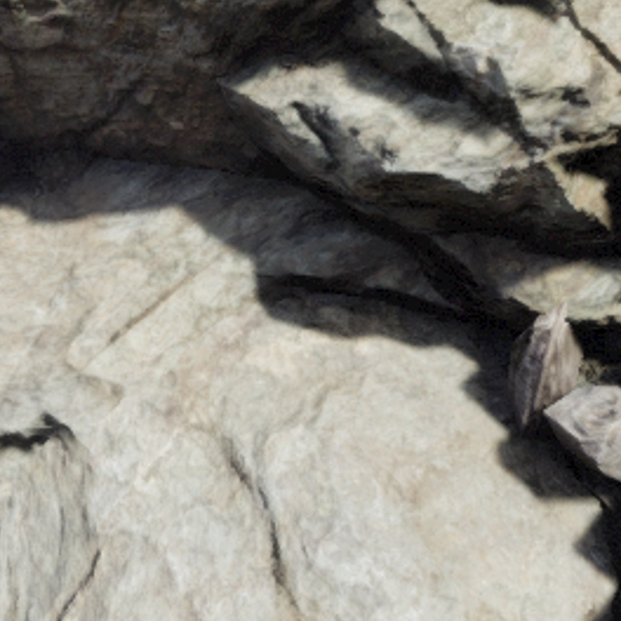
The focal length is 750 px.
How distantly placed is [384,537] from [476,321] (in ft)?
5.97

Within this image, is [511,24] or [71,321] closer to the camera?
[511,24]

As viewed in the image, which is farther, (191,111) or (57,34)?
(191,111)

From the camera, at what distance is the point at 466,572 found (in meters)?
4.78

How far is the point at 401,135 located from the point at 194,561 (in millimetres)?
3048

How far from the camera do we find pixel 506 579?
4.75m

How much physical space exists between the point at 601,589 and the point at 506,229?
2.26 m

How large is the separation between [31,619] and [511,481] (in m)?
3.53

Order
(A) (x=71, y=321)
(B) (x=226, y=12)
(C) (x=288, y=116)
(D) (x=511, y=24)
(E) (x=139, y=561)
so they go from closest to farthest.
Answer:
1. (D) (x=511, y=24)
2. (B) (x=226, y=12)
3. (C) (x=288, y=116)
4. (E) (x=139, y=561)
5. (A) (x=71, y=321)

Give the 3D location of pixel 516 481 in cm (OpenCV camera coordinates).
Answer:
(136, 107, 515)

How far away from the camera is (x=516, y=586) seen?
4736mm

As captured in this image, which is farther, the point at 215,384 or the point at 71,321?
the point at 71,321

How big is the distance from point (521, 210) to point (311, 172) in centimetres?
157

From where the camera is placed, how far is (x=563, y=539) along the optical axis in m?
4.89

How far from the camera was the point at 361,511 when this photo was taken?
5.05 metres

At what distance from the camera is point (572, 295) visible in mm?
5084

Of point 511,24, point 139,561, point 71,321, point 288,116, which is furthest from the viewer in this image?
point 71,321

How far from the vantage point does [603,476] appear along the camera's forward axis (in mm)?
4839

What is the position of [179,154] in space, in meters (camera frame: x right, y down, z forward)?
(-1.09, -1.34, 6.22)

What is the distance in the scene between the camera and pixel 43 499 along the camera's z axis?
20.5 ft

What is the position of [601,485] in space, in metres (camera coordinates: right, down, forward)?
(1.88, 1.08, 5.04)

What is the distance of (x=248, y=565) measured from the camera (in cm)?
510

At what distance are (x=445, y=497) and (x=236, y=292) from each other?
7.45 ft
